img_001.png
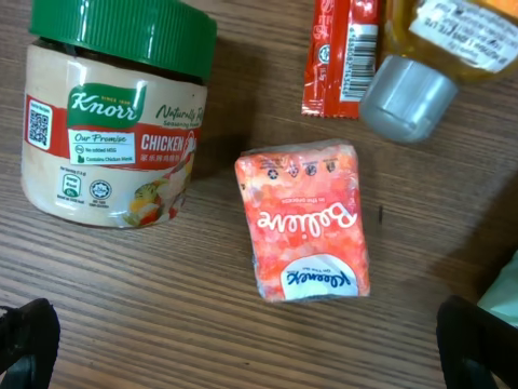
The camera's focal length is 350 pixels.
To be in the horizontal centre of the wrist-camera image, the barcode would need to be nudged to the left.
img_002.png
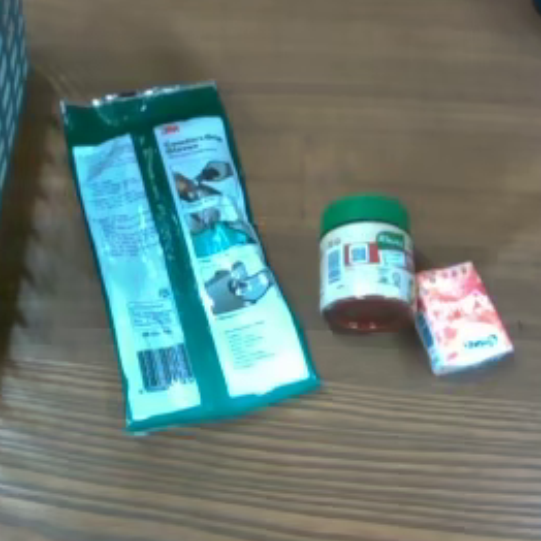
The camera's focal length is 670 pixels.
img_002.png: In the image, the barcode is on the left.
